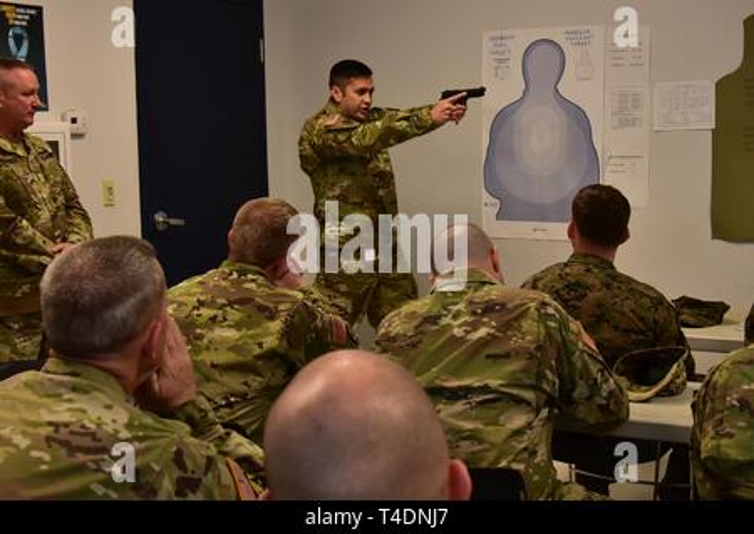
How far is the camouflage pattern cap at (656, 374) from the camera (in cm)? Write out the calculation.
Edge pixels: (613, 371), (690, 357)
True span ~ 21.2 cm
Span in the image = sqrt((690 - 613)**2 + (371 - 357)**2) = 78 px
Focal length ~ 920 px
Distance = focal length * true span / span in the image = 920 * 21.2 / 78 = 250.1 cm
